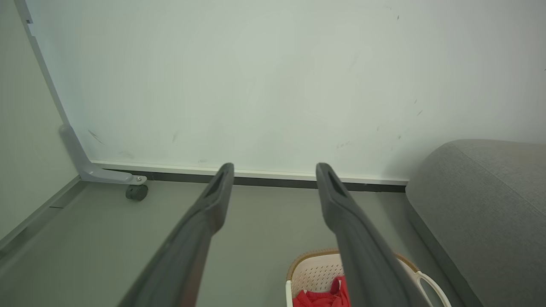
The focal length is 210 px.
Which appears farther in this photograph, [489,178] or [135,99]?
[135,99]

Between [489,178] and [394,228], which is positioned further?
[394,228]

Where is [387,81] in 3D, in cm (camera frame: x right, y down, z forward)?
(34.5, -25.1, 62.2)

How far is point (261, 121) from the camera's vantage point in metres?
0.69

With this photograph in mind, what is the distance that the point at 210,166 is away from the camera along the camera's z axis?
779 millimetres

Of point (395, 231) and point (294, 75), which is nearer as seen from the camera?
point (294, 75)

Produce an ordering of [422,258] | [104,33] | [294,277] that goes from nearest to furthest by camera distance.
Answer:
[294,277], [104,33], [422,258]

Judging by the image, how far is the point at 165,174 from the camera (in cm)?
78.5

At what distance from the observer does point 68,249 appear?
21.26 inches

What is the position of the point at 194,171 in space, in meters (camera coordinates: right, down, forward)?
(-0.299, 0.030, 0.773)

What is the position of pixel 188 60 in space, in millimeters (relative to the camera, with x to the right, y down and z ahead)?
(-246, -292, 580)

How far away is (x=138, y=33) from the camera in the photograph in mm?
538

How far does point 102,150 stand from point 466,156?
3.773 feet

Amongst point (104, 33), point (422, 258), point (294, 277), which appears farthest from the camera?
point (422, 258)

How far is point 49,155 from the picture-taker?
1.996 feet

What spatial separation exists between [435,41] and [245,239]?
79.8cm

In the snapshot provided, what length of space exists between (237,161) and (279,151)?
0.518 feet

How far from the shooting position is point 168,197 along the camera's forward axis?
0.73 m

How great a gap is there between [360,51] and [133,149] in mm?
811

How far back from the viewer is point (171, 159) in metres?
0.76

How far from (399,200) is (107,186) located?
44.52 inches

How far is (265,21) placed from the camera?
1.748 ft

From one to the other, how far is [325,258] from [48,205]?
33.39 inches
